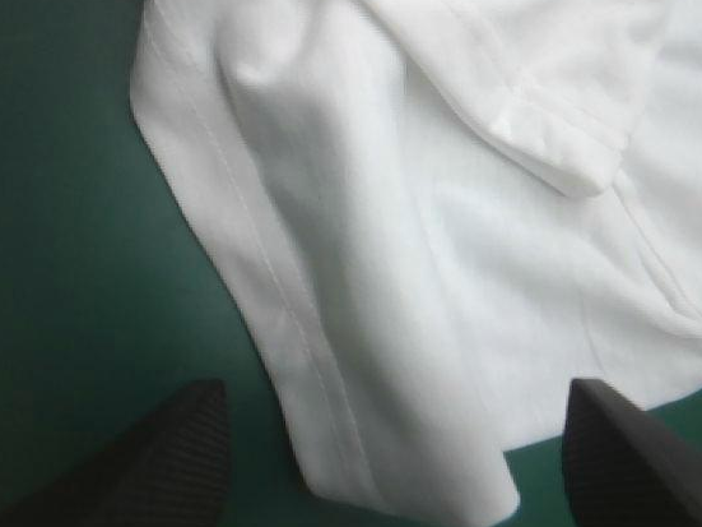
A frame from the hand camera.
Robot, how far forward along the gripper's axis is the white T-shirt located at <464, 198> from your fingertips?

Around 0.074 m to go.

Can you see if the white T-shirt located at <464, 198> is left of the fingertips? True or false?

False.

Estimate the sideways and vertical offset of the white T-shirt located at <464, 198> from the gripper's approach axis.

It's 0.019 m to the right and 0.024 m up in the gripper's frame.

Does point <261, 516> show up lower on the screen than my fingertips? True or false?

True.

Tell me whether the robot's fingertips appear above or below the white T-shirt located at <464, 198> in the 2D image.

In the 2D image, the robot's fingertips are below the white T-shirt located at <464, 198>.

